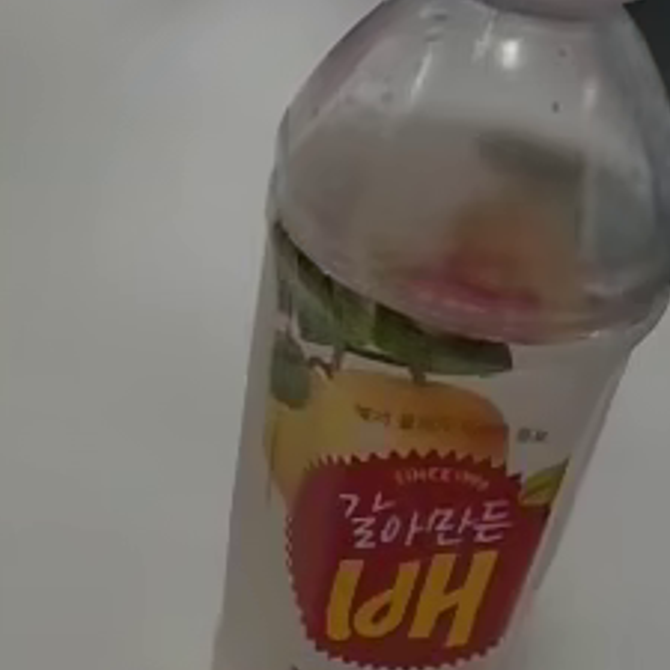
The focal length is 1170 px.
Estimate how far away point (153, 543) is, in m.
0.31
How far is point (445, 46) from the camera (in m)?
0.16
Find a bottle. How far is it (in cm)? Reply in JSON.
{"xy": [463, 239], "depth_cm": 16.3}
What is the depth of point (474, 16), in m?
0.16
